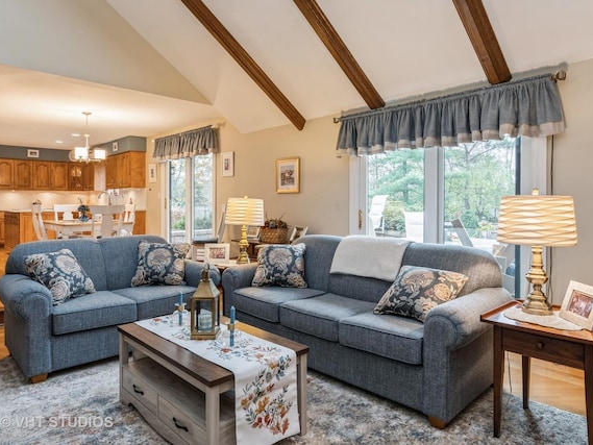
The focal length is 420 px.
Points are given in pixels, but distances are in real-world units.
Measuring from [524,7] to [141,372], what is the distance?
330 centimetres

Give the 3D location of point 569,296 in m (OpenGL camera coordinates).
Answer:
(1.38, -0.37, -2.10)

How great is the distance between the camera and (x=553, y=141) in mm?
3036

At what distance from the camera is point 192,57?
16.0ft

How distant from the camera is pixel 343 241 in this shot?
342 centimetres

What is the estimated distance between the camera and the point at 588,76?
2.86 m

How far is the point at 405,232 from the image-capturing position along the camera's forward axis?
4.10 meters

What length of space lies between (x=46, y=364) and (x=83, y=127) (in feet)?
18.1

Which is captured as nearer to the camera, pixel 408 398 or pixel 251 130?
pixel 408 398

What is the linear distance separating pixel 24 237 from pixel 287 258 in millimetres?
7493

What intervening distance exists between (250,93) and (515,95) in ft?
9.62

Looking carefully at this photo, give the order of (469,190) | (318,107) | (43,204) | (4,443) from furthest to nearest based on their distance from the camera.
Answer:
(43,204) → (318,107) → (469,190) → (4,443)

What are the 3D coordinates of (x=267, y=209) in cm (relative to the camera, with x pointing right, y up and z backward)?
(-38, 16, -546)

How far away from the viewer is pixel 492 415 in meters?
2.28

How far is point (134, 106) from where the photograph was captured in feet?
18.1

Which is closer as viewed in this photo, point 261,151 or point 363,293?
point 363,293

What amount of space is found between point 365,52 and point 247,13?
3.88 feet

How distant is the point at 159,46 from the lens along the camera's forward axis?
4.91 meters

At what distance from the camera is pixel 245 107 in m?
5.26

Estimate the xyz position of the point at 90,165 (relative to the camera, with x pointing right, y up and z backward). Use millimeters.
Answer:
(-4895, 1360, -9917)

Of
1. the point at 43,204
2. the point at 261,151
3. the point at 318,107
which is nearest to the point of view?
the point at 318,107

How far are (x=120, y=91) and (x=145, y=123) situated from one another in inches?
69.0

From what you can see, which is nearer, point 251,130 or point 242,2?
point 242,2
